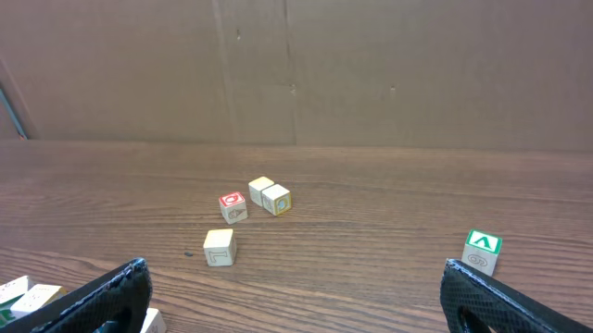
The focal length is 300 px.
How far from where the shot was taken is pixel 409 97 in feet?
1.829

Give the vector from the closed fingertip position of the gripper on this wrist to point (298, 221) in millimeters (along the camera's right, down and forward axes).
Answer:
(7, 43, 322)

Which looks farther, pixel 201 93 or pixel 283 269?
pixel 201 93

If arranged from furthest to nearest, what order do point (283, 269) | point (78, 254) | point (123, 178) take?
1. point (123, 178)
2. point (78, 254)
3. point (283, 269)

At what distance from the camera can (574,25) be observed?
0.455 meters

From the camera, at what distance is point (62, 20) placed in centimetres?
67.6

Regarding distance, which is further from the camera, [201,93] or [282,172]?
[201,93]

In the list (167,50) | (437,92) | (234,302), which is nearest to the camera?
(234,302)

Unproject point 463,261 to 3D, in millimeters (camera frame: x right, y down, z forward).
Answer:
(183, 104, 321)

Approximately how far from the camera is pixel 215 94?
655 millimetres

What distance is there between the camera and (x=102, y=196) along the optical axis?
0.522 m

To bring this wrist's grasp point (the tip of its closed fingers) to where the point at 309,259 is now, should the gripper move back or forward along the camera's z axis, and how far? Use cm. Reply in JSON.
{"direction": "forward", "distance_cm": 25.8}

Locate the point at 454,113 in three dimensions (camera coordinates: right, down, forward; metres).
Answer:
(0.295, -0.095, 0.549)

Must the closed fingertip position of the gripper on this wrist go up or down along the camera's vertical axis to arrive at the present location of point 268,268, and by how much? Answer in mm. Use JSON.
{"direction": "down", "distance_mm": 84}

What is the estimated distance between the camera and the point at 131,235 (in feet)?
1.374

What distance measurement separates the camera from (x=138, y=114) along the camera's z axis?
73.5cm

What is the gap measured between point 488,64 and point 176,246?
56.7cm

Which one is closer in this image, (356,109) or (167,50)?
(356,109)

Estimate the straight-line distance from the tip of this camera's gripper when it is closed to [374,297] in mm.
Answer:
240

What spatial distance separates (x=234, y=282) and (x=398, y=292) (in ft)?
0.567

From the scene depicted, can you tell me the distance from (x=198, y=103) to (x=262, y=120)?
154 millimetres

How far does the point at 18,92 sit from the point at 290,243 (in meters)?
0.920

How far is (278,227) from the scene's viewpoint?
0.410m

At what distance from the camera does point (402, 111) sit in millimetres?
571

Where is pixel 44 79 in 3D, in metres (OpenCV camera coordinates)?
(-0.644, -0.223, 0.770)

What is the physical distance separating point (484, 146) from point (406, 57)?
224 millimetres

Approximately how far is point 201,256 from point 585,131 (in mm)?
650
